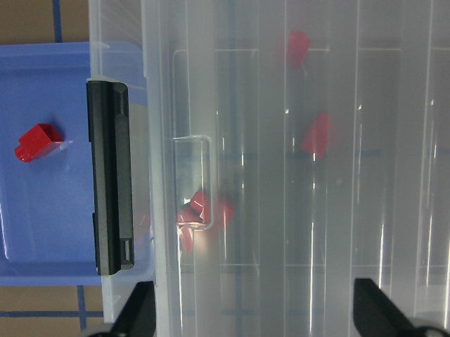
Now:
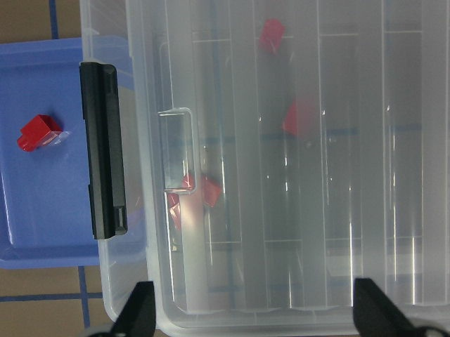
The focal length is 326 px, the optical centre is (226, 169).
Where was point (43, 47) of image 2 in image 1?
[46, 51]
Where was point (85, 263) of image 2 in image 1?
[85, 283]
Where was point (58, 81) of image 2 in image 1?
[61, 88]
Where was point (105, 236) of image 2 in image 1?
[110, 271]
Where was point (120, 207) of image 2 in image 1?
[127, 239]
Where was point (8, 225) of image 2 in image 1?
[4, 239]
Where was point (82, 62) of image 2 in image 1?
[90, 80]
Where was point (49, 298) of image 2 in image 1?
[45, 315]
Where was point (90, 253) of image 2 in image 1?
[91, 272]
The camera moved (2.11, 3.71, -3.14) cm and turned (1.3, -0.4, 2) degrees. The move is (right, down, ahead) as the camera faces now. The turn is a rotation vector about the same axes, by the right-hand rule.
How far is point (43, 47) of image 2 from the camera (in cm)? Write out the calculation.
Match in image 1: (46, 51)
Lens distortion: small
Without the rotation = (46, 51) rotated by (-1.3, 0.4, -2) degrees = (46, 66)
Disparity in y = 66 - 47 = 19 px
Pixels from centre = 66 - 169 = -103 px
Depth = (focal length * move down - pixels from centre * move ahead) / disparity = (326 * 3.71 - (-103) * (-3.14)) / 19 = (1209.46 - 323.42) / 19 = 886.04 / 19 = 46.6 cm
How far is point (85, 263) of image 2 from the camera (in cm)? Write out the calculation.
Match in image 1: (85, 283)
Lens distortion: small
Without the rotation = (85, 283) rotated by (-1.3, 0.4, -2) degrees = (91, 296)
Disparity in y = 296 - 263 = 33 px
Pixels from centre = 296 - 169 = 127 px
Depth = (focal length * move down - pixels from centre * move ahead) / disparity = (326 * 3.71 - 127 * (-3.14)) / 33 = (1209.46 - (-398.78)) / 33 = 1608.24 / 33 = 48.7 cm
